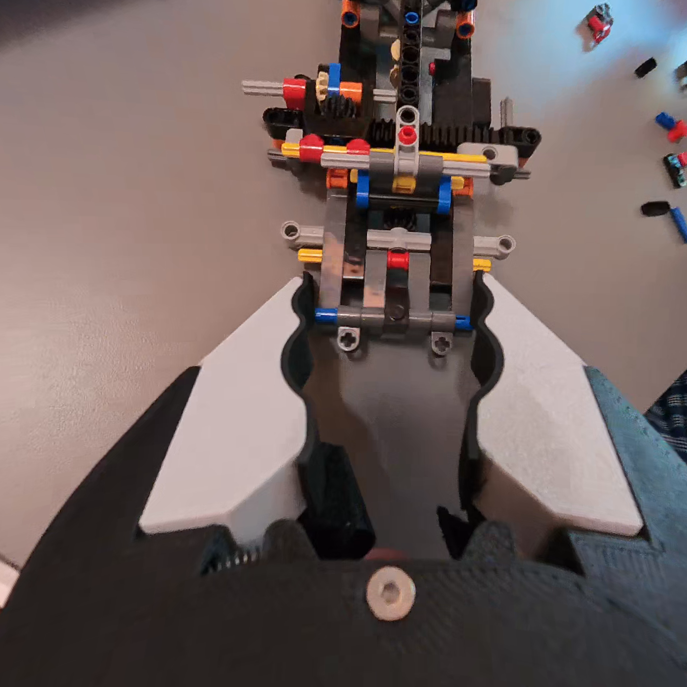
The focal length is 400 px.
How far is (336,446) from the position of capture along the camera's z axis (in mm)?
145

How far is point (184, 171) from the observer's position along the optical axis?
15.0cm

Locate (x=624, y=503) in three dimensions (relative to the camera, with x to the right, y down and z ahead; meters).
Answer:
(0.045, 0.025, 0.060)

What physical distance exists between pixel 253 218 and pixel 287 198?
0.65 inches

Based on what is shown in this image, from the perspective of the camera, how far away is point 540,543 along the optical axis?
62 mm

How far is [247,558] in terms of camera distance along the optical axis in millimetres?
71

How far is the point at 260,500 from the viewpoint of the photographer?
69mm

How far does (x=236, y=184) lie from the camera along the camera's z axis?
0.507 feet

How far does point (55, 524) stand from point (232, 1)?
197 mm

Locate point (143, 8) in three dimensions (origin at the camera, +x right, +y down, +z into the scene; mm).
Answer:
(-75, -129, 154)

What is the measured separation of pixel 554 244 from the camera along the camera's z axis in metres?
0.20

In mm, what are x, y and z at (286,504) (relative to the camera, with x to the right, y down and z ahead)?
(-9, 28, 74)

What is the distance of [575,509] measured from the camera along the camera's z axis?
6.0 centimetres

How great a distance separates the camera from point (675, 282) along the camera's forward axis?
8.57 inches

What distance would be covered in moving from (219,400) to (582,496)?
0.229 feet

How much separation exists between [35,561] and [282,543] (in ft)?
0.11
